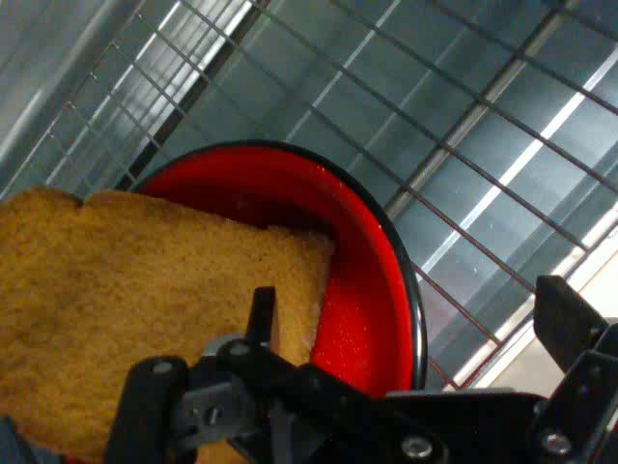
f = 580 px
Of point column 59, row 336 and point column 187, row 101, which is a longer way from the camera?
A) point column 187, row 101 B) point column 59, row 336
A) point column 187, row 101
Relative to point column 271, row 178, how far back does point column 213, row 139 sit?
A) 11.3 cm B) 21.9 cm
A) 11.3 cm
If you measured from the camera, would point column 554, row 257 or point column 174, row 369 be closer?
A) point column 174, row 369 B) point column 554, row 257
A) point column 174, row 369
